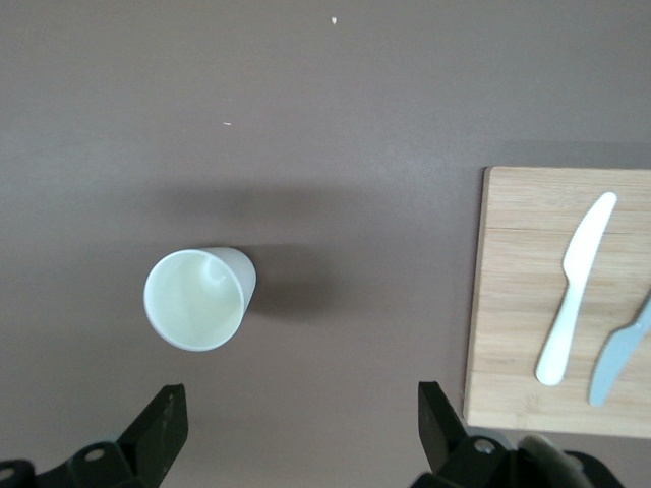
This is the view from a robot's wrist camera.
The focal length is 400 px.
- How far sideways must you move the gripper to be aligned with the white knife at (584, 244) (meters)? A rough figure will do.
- 0.23 m right
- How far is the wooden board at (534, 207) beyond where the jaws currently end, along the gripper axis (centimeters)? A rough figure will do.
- 17 cm
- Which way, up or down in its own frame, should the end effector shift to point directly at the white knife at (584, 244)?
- up
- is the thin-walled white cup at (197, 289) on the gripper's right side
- no
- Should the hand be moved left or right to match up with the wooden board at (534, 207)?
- right
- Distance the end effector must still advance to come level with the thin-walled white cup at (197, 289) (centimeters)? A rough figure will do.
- 19 cm
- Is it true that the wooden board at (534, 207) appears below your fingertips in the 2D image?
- no
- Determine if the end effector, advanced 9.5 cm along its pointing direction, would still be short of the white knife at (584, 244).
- yes
